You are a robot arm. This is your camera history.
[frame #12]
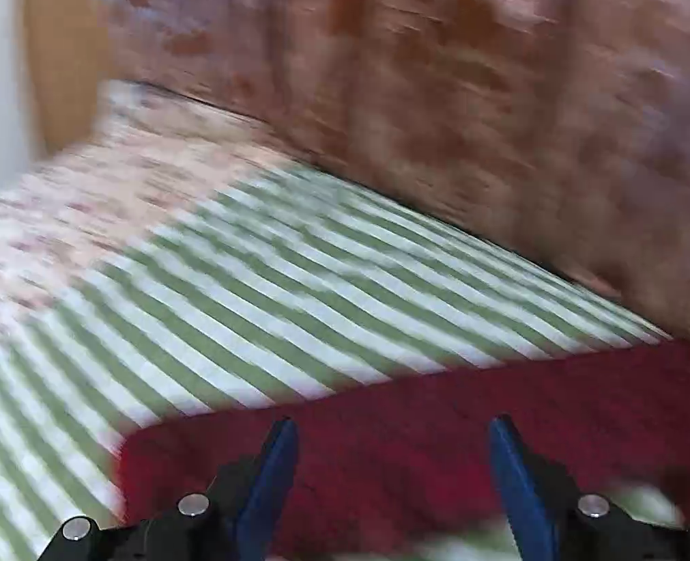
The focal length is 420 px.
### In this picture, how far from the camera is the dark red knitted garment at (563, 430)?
22.5 cm

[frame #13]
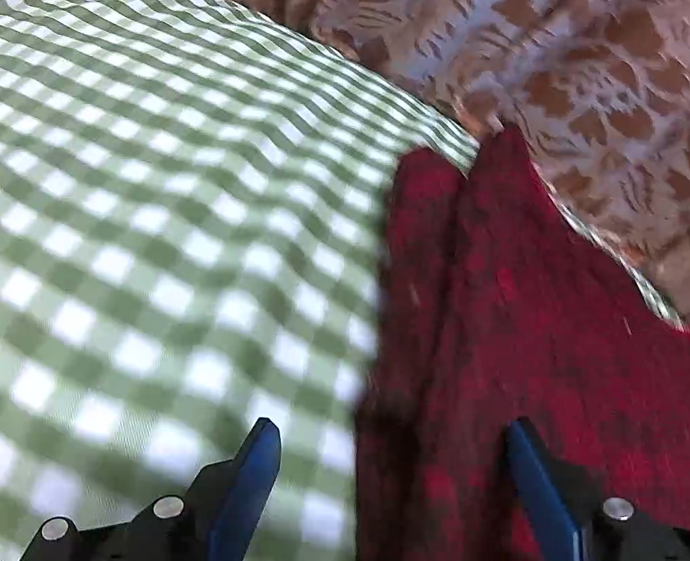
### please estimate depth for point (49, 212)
16.1 cm

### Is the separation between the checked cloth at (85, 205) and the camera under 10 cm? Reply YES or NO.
NO

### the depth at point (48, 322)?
13.3 cm

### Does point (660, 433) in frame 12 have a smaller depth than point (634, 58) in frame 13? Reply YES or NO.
YES

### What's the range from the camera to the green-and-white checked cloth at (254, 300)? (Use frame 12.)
32.7 cm

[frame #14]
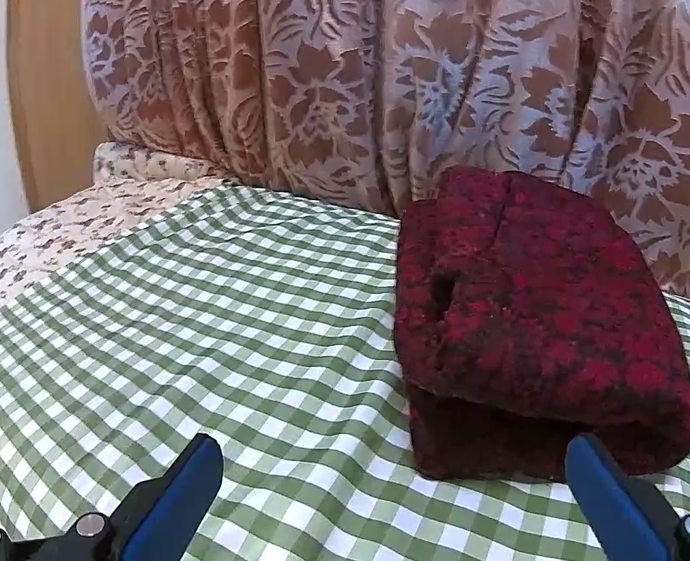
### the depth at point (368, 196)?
61.2 cm

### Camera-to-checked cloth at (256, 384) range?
30.9 cm

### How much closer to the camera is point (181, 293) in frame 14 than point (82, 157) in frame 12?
10.4 cm

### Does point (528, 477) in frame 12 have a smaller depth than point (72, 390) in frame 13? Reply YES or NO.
YES

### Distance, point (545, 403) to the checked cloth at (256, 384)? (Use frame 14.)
21.0 cm

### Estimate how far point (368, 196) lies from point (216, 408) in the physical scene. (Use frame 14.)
41.0 cm

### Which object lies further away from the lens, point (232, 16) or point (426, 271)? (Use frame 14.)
Point (232, 16)

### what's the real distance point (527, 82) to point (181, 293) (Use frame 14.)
44.8 cm

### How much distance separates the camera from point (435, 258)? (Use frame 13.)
19.9 cm

